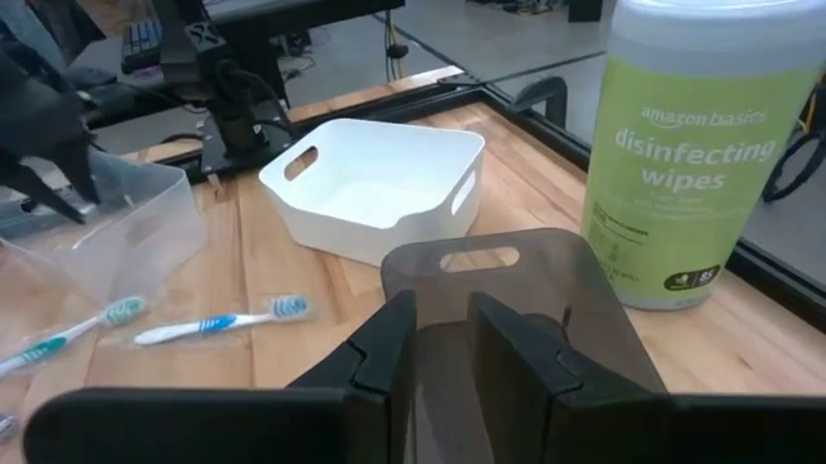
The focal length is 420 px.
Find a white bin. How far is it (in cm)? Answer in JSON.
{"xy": [374, 187], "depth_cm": 49.6}
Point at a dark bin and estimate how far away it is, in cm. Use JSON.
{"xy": [516, 290], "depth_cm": 31.8}
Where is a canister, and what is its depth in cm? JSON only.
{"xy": [697, 142], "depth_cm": 23.0}
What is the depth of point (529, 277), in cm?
31.1
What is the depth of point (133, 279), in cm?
41.2
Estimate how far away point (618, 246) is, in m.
0.30
